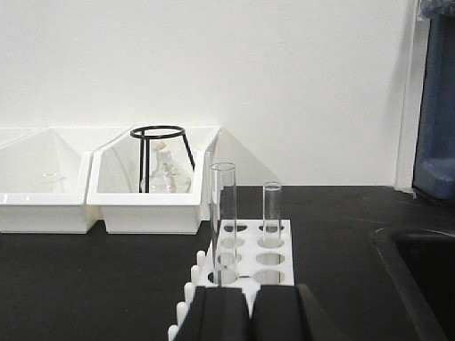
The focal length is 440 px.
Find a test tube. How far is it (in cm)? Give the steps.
Position in the image: (271, 187)
Edges: (271, 181), (271, 247)
Size in pixels = 247 - 181 = 66 px
True size ~ 5.5 cm
Depth = focal length * true size / size in pixels = 440 * 5.5 / 66 = 36.7 cm
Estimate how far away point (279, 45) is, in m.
0.728
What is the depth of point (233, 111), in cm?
77.0
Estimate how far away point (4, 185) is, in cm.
64.9
